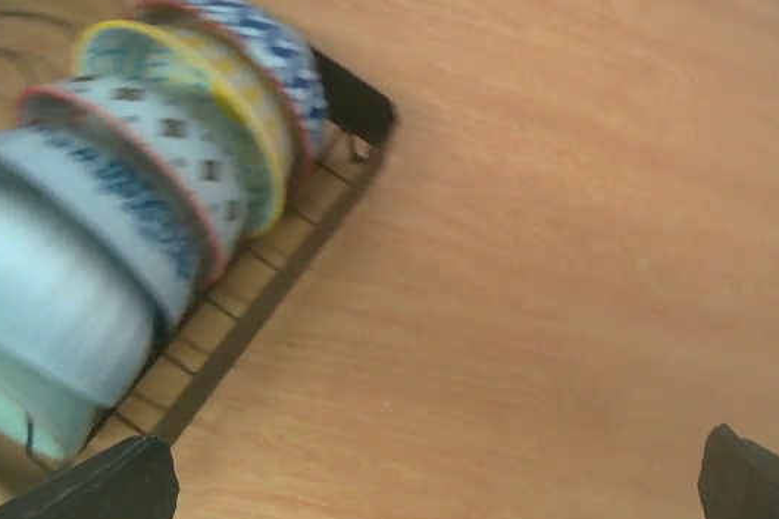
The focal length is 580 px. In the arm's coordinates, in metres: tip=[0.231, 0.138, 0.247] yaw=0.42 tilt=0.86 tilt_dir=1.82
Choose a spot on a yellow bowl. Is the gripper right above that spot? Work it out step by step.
Yellow bowl: pixel (127, 49)
Where the gripper would land: (354, 494)
Gap right in the image ≈ -0.122 m
Gap up in the image ≈ 0.189 m
Image right, in the arm's axes = (cos(yaw), sin(yaw)) = (cos(0.42), sin(0.42)) = (0.913, 0.408)
Image up, in the arm's axes = (-sin(yaw), cos(yaw)) = (-0.408, 0.913)
Move = gap right * image right + gap up * image up = -0.122 * (0.913, 0.408) + 0.189 * (-0.408, 0.913) = (-0.188, 0.123) m
Target = tip + move = (0.231, 0.138) + (-0.188, 0.123) = (0.043, 0.261) m
Distance to move = sqrt((-0.188)^2 + 0.123^2) = 0.225 m
Lined up (within 0.02 m)? 0.225 >= 0.02, so no
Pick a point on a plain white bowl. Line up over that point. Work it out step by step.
Plain white bowl: pixel (59, 308)
Where the gripper would land: (354, 494)
Gap right in the image ≈ -0.118 m
Gap up in the image ≈ 0.060 m
Image right, in the arm's axes = (cos(yaw), sin(yaw)) = (cos(0.42), sin(0.42)) = (0.913, 0.408)
Image up, in the arm's axes = (-sin(yaw), cos(yaw)) = (-0.408, 0.913)
Move = gap right * image right + gap up * image up = -0.118 * (0.913, 0.408) + 0.060 * (-0.408, 0.913) = (-0.132, 0.007) m
Target = tip + move = (0.231, 0.138) + (-0.132, 0.007) = (0.099, 0.145) m
Distance to move = sqrt((-0.132)^2 + 0.007^2) = 0.132 m
Lined up to begin with (within 0.02 m)? 0.132 >= 0.02, so no
